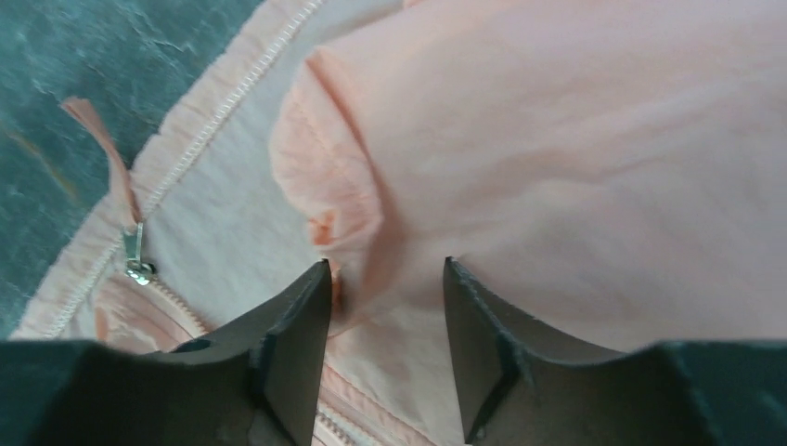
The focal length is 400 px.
fingertips to the slider at <137, 262>: 0.123 m.
